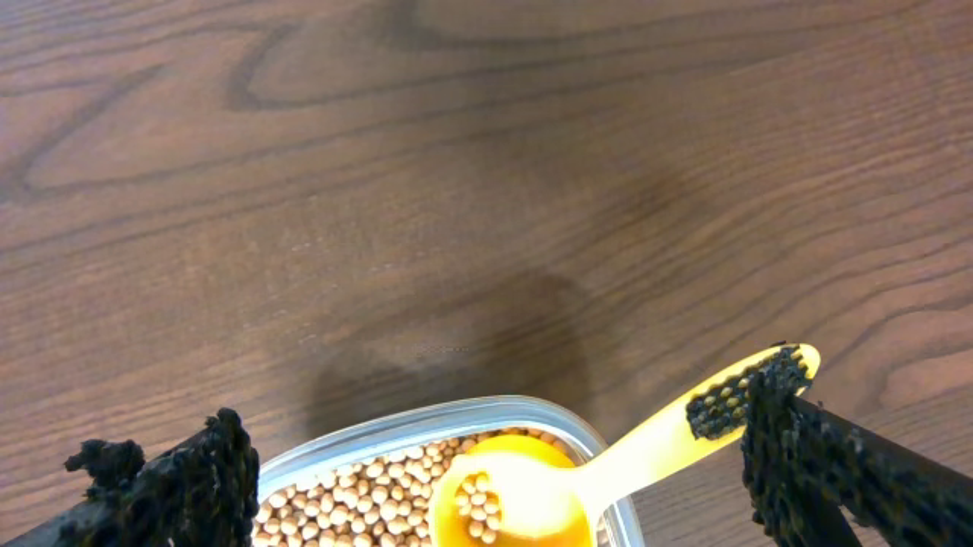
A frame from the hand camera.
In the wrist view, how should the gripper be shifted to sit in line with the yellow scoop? 2.7cm right; 7.7cm down.
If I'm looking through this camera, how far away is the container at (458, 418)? 18.4cm.
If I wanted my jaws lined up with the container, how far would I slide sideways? 0.9cm left.
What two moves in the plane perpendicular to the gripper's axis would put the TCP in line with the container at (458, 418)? 0.9cm left; 5.5cm down.
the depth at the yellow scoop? 17.9cm.
